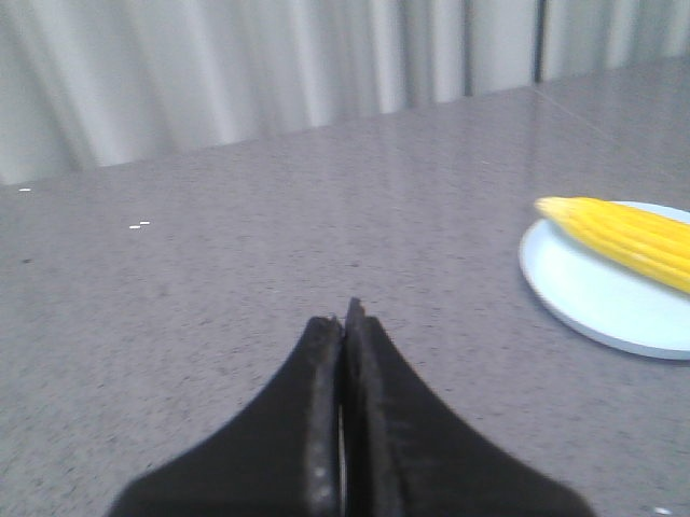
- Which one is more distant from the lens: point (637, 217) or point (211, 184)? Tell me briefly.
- Between point (637, 217) and point (211, 184), the more distant from the lens is point (211, 184).
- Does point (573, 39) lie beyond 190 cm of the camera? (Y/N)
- N
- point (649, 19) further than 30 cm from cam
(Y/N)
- Y
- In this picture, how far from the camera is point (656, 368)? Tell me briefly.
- The depth of point (656, 368) is 36.8 cm.
